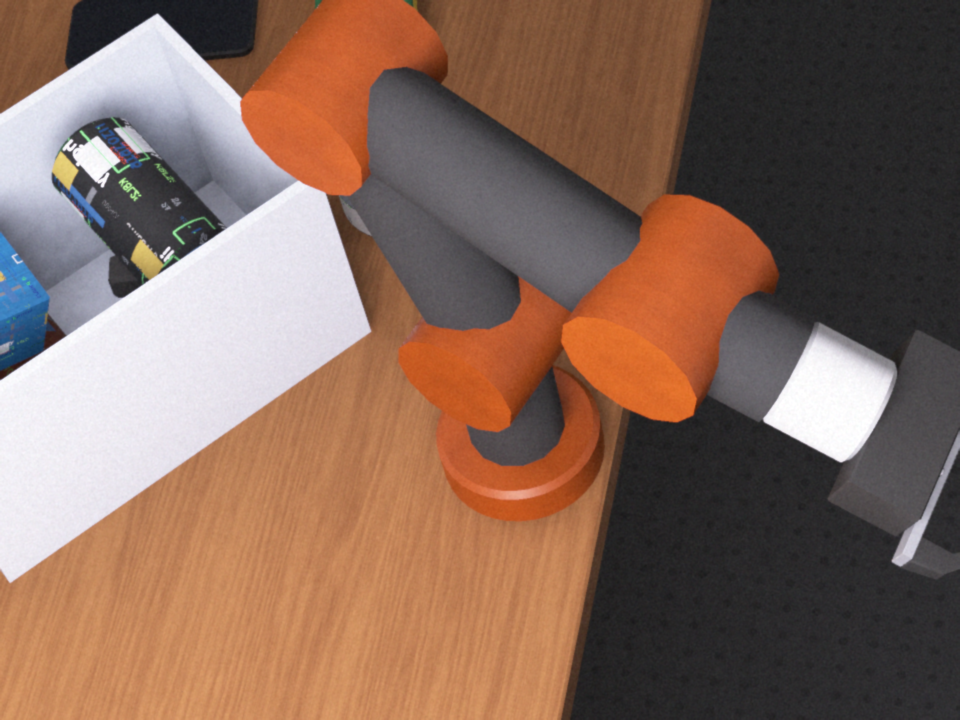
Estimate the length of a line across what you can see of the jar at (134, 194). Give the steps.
Physical size ≈ 6.5 cm
Opposite edges: (94, 231), (167, 165)
Size in the image = √((167 - 94)² + (231 - 165)²) = 98 px
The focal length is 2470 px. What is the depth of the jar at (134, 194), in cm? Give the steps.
Depth = focal length · physical size / size in the image = 2470 · 6.5 / 98 = 163.8 cm
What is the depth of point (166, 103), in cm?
174.0
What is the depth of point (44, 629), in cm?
162.4
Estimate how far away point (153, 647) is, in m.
1.603
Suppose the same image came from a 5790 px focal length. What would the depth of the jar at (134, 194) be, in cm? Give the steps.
Depth = focal length · physical size / size in the image = 5790 · 6.5 / 98 = 384.0 cm
